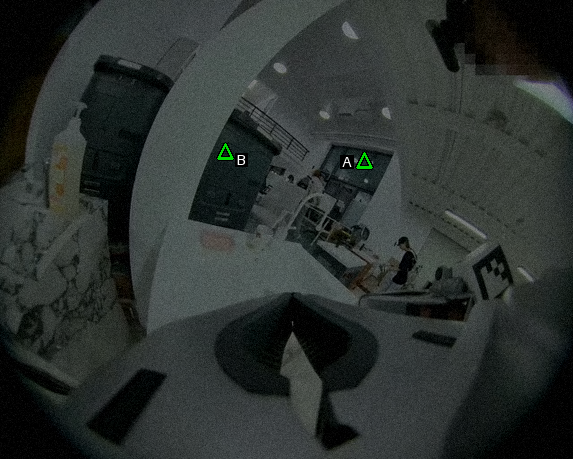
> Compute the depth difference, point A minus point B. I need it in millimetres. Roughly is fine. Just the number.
4587
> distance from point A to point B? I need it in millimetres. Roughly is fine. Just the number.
6478
